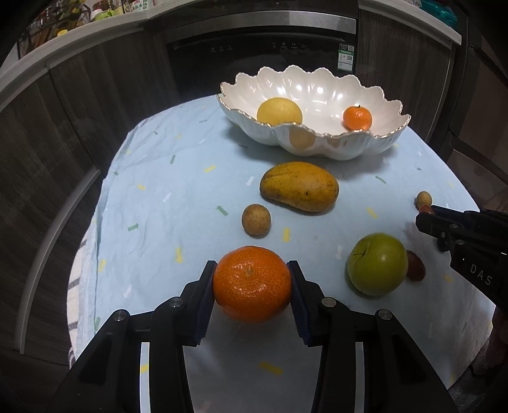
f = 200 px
**Question:** Which is the wider of the two in real life, the small brownish round fruit at 256,220 or the mango-like yellow-brown fruit at 302,185?
A. the small brownish round fruit
B. the mango-like yellow-brown fruit
**Answer:** B

**Question:** If the mango-like yellow-brown fruit at 302,185 were slid to the scalloped white bowl at 321,95, which way would it move in the image, down or up?
A. down
B. up
**Answer:** B

**Question:** Vertically in the image, from the scalloped white bowl at 321,95 to the small brownish round fruit at 256,220: up or down?
A. down
B. up
**Answer:** A

**Question:** in the picture, is the mango-like yellow-brown fruit at 302,185 down or up relative to the tangerine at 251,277?
A. up
B. down
**Answer:** A

**Question:** The scalloped white bowl at 321,95 stays put; to reach it, must the mango-like yellow-brown fruit at 302,185 move farther from the camera or closer to it?
A. closer
B. farther
**Answer:** B

